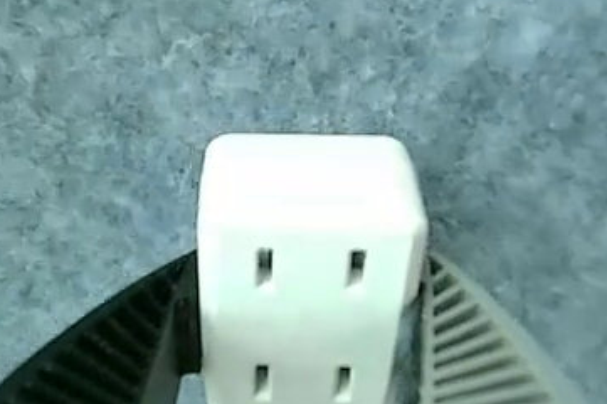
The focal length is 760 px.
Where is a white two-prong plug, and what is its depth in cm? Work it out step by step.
Position in the image: (310, 219)
Opposite edges: (199, 290), (416, 290)
Size in the image = 416 - 199 = 217 px
Actual size ≈ 3.2 cm
Depth = focal length · actual size / size in the image = 760 · 3.2 / 217 = 11.2 cm
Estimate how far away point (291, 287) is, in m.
0.11
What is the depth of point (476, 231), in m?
0.13
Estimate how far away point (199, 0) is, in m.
0.12
